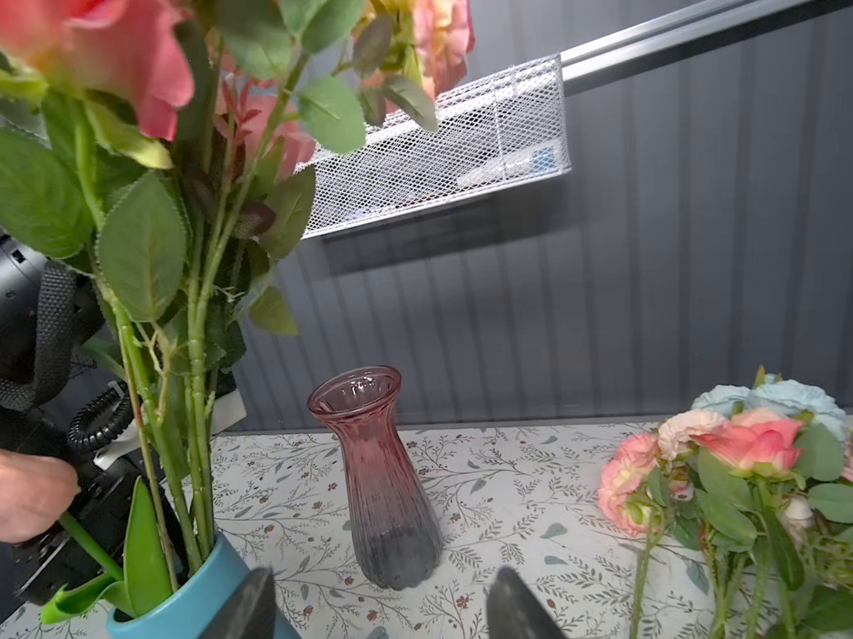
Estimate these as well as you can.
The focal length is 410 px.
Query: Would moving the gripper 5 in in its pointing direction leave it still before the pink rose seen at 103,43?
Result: No.
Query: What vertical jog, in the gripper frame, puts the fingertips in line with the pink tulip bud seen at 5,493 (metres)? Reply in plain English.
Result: The up/down offset of the pink tulip bud seen at 5,493 from the tool axis, in the gripper's frame, is 0.05 m down.
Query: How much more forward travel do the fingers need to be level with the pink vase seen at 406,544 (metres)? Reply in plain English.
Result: Projected onto the approach axis, the distance from the fingertips to the pink vase seen at 406,544 comes to 0.24 m.
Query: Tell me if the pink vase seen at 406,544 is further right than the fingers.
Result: Yes.
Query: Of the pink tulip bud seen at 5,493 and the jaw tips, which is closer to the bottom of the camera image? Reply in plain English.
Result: The jaw tips are closer to the bottom edge than the pink tulip bud seen at 5,493.
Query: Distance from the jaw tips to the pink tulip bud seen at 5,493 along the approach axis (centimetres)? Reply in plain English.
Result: Ignoring sideways offset, the pink tulip bud seen at 5,493 is ahead of the fingertips along the gripper's pointing direction by 8 cm.
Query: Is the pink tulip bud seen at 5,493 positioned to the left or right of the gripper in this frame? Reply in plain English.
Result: Relative to my fingers, the pink tulip bud seen at 5,493 is on my left.
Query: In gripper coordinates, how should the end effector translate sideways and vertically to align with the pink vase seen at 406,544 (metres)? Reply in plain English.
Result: The sideways and vertical offset from the gripper's axis to the pink vase seen at 406,544 is 0.03 m to the right and 0.27 m down.
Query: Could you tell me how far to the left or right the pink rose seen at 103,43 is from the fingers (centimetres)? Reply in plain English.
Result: The sideways correction needed to align the end effector with the pink rose seen at 103,43 is 8 cm to the left.
